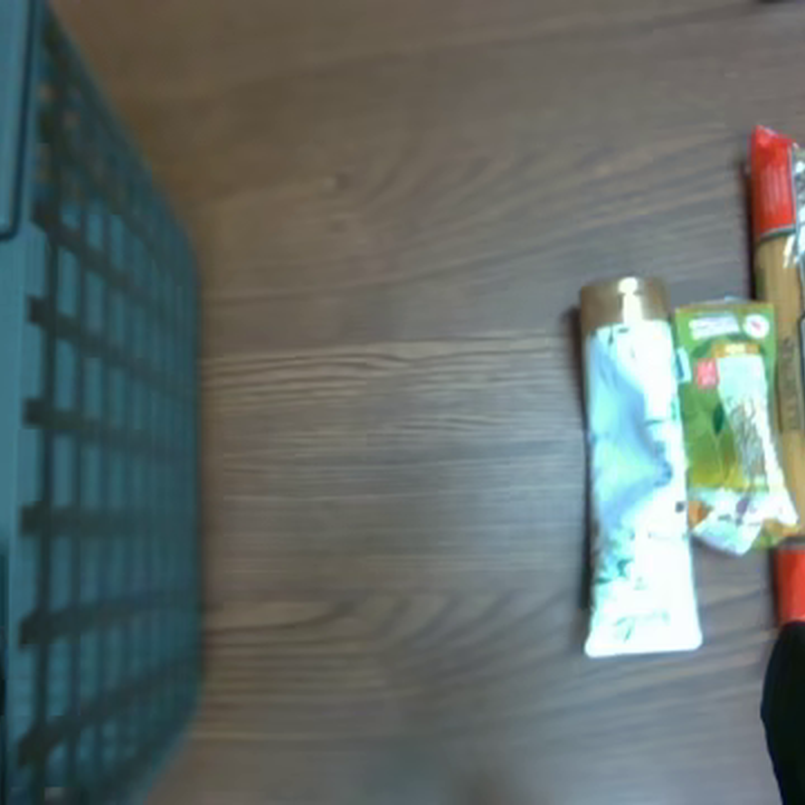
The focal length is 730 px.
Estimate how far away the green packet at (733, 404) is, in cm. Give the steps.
Physical size ≈ 13.9 cm
Opposite edges: (725, 301), (745, 551)
Size in pixels = √((745 − 725)² + (551 − 301)²) = 251 px
Depth = focal length × physical size / size in pixels = 730 × 13.9 / 251 = 40.4 cm
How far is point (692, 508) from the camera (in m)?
0.401
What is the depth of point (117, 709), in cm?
29.8
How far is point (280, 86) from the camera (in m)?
0.524
